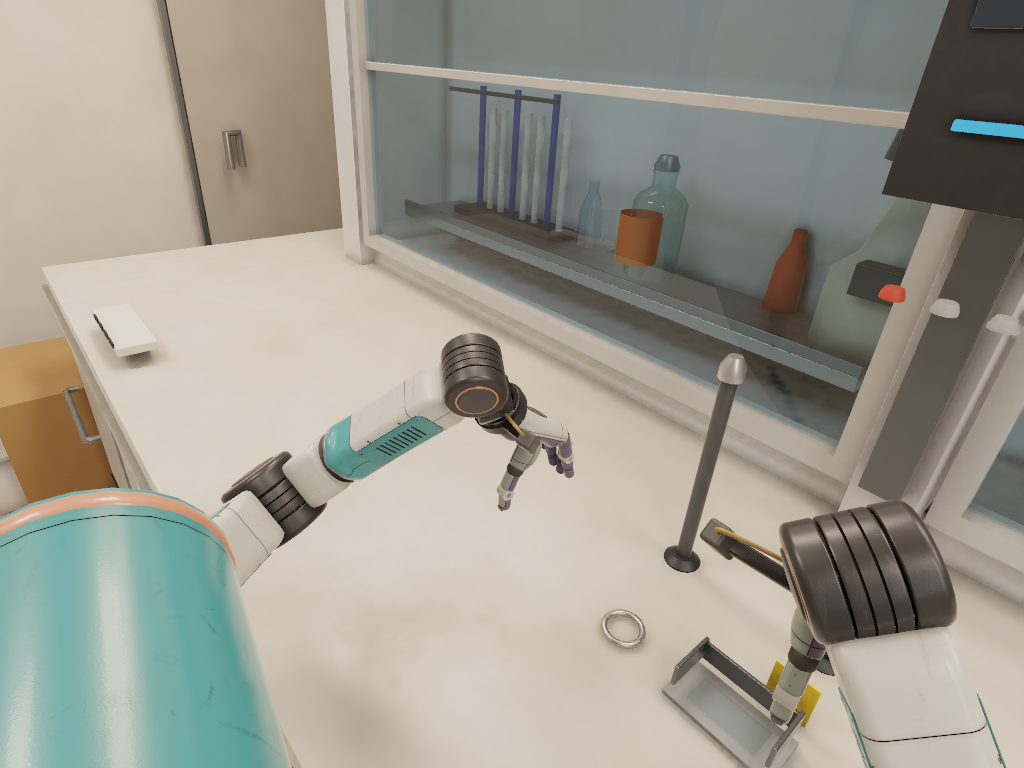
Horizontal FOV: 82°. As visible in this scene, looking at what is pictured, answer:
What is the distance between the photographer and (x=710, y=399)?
123.0 centimetres

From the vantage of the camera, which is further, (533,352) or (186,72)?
(186,72)

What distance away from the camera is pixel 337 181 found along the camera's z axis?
10.392 ft

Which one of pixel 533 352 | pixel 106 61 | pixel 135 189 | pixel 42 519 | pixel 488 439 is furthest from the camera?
pixel 135 189

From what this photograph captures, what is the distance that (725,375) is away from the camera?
31.90 inches

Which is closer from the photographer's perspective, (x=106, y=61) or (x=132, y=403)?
(x=132, y=403)

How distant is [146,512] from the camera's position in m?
0.290

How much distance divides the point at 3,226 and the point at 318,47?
156.1 cm

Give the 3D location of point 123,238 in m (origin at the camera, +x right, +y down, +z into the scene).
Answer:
(-1.769, -0.663, 2.696)

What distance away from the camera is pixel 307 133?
296.8 cm

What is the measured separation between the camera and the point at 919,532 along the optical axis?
0.310m

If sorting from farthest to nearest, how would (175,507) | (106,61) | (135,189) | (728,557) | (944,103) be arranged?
(135,189), (106,61), (944,103), (728,557), (175,507)

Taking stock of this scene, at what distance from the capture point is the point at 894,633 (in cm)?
31.5

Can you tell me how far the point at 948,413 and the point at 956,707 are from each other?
71.6 centimetres

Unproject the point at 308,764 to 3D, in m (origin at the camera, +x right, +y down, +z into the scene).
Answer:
(-0.232, 0.434, 0.675)

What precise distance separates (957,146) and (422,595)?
89.9 cm

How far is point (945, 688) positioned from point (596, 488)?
0.851 m

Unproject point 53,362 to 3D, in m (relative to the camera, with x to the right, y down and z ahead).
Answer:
(-1.744, -0.082, 2.252)

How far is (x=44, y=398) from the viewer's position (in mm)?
2040

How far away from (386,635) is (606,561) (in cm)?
36.8

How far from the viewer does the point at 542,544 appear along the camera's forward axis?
3.292ft

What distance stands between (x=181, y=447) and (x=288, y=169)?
2.212 meters

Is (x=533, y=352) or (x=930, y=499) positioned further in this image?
(x=533, y=352)
